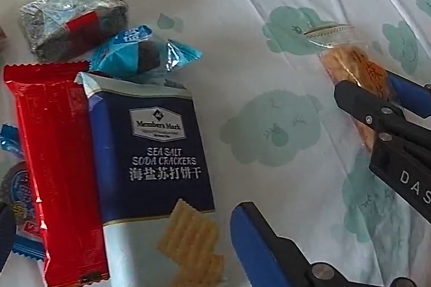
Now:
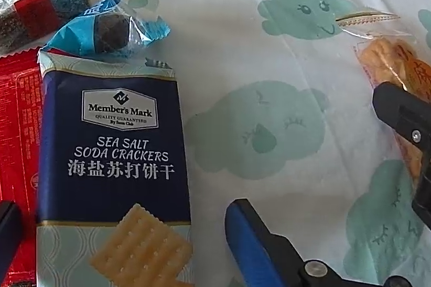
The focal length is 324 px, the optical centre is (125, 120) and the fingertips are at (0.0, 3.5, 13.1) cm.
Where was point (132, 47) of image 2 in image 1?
[168, 68]
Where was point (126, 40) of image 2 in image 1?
[158, 61]
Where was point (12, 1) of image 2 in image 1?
[63, 21]
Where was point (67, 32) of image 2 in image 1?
[114, 56]
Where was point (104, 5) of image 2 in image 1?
[142, 31]
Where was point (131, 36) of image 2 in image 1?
[169, 58]
